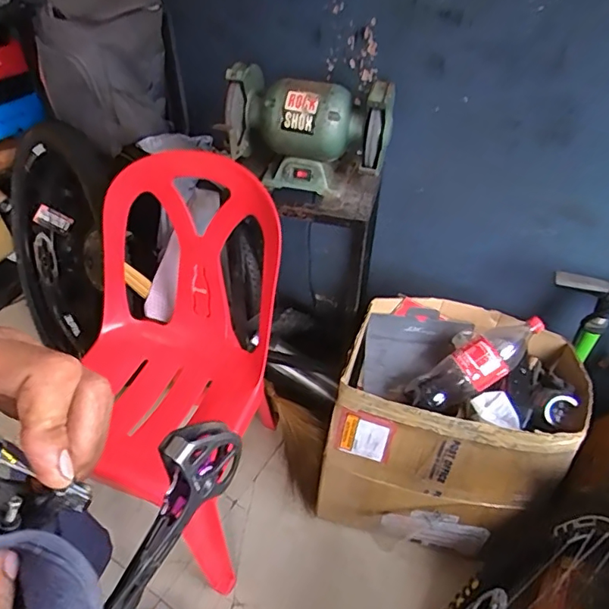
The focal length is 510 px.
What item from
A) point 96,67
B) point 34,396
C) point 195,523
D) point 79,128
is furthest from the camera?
point 79,128

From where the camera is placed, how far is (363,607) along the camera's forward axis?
111.1 cm

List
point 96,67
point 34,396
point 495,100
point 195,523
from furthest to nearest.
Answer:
point 96,67
point 195,523
point 495,100
point 34,396

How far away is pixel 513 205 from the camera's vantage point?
103.3cm

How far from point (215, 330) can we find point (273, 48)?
2.035 feet

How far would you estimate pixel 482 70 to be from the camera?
0.883 m

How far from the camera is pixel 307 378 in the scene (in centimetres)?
137.3

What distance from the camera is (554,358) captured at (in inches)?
42.27

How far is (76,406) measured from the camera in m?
0.230

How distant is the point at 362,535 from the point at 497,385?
1.616 ft

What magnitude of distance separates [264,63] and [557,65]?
1.943 ft

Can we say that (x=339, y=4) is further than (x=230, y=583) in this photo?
No

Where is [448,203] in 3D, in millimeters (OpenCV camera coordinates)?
(314, -221, 1123)

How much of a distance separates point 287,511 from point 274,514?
1.26 inches

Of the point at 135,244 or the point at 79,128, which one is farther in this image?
the point at 135,244

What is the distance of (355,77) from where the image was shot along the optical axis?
1020 mm

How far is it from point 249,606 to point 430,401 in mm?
593

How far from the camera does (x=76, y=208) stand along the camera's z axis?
5.138ft

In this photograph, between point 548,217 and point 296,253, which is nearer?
point 548,217

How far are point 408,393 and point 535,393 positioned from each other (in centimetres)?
24.0

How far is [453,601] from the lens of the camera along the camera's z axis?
3.497 feet

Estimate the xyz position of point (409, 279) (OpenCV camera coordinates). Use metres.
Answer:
(0.266, -0.064, 1.302)

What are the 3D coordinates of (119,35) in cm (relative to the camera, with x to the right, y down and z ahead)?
(-39.7, -57.5, 110.0)
